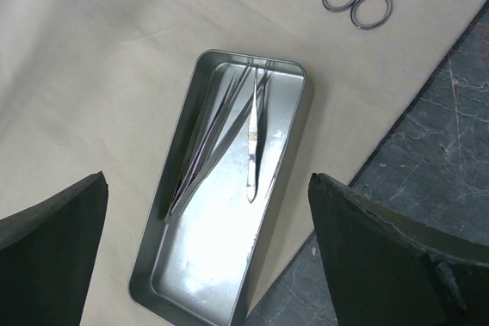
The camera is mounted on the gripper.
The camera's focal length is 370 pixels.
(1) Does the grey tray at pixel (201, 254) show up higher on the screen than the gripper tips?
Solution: no
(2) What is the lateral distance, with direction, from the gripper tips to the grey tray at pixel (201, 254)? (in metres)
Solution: left 0.006
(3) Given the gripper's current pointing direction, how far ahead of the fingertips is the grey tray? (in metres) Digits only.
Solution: 0.032
